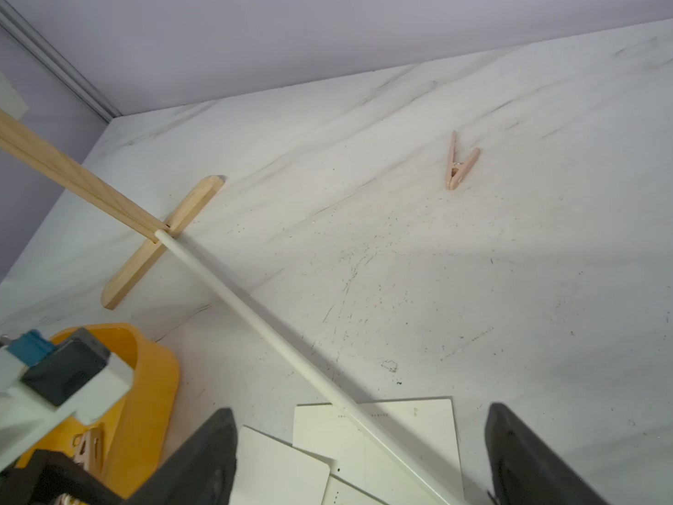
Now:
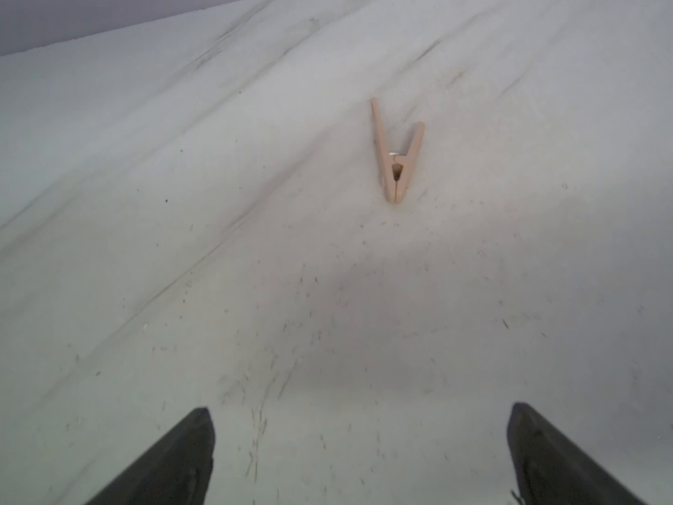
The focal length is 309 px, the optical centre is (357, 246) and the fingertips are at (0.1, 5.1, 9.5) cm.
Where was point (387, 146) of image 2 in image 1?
[455, 158]
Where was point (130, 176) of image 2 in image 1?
[319, 155]
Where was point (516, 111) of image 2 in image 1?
[546, 150]
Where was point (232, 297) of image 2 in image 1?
[354, 218]
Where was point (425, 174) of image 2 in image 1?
[473, 177]
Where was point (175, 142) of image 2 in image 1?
[343, 141]
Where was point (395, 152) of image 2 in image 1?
[458, 162]
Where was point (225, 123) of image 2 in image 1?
[370, 135]
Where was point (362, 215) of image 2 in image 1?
[429, 193]
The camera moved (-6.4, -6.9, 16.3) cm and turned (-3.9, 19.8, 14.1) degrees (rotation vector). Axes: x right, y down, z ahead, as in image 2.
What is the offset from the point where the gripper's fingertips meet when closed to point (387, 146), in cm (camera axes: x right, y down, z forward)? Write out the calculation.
Same point in image 1: (455, 158)
Lens distortion: small
With the camera's turn undone = (455, 158) rotated by (3.9, -19.8, -14.1) degrees = (321, 130)
Shift in x = 321 - 387 = -66 px
Pixels from centre = 321 - 357 = -36 px
Depth = (focal length * move right - pixels from centre * move ahead) / shift = (309 * (-6.4) - (-36) * 16.3) / (-66) = (-1977.6 - (-586.8)) / (-66) = -1390.8 / (-66) = 21.1 cm
Right of the camera ~ 2.1 cm
Down from the camera ~ -6.4 cm
From the fingertips = (right, down, depth) - fingertips = (2.1, -6.4, 21.1) - (0.1, 5.1, 9.5) = (2.0, -11.5, 11.6) cm
Between the fingers? no
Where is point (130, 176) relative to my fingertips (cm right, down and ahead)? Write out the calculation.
Same point in image 1: (319, 155)
Lens distortion: small, but non-square pixels can throw off triangulation
Estimated depth ~ 23.0 cm
Right of the camera ~ -16.9 cm
Down from the camera ~ -4.9 cm
From the fingertips = (right, down, depth) - fingertips = (-16.9, -4.9, 23.0) - (0.1, 5.1, 9.5) = (-17.0, -10.0, 13.5) cm
Between the fingers? no
